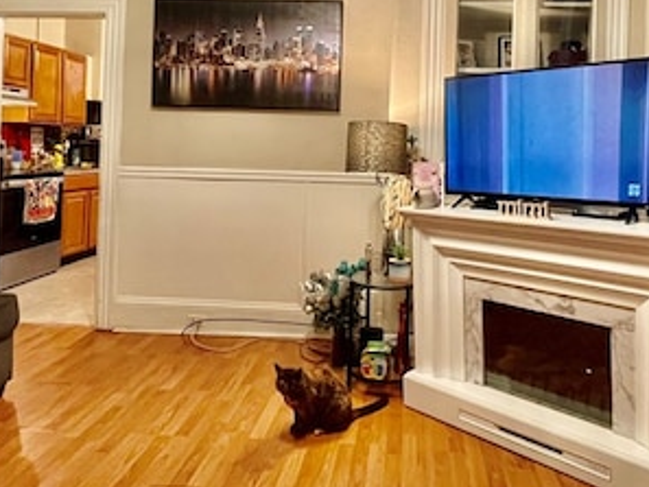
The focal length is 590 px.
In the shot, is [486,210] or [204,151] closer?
[486,210]

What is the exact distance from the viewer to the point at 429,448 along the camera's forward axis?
8.04 ft

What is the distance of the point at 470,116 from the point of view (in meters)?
2.56

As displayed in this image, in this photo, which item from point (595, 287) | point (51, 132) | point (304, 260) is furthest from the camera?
point (51, 132)

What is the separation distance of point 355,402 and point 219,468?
75 cm

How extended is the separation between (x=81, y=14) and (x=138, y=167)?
1020mm

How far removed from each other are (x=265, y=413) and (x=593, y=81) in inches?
76.5

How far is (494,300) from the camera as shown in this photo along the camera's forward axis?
2499mm

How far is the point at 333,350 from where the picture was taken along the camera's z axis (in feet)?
10.8

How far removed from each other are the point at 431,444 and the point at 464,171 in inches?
44.5

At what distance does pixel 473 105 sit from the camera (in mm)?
2542

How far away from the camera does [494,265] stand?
2424 millimetres

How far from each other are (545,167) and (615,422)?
0.95 metres

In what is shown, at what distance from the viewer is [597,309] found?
7.04 ft

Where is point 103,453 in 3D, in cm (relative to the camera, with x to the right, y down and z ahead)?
(-80, 74, 248)

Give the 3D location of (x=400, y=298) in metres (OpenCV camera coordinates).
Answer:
(0.41, 0.26, 3.10)

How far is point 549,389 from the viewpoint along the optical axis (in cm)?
241

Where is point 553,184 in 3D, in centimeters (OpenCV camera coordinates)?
(91, -24, 225)

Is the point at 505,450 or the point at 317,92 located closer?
the point at 505,450

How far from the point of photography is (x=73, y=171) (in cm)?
595

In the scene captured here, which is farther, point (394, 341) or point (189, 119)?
point (189, 119)

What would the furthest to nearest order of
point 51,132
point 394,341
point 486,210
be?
point 51,132
point 394,341
point 486,210

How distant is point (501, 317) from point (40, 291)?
12.4 ft
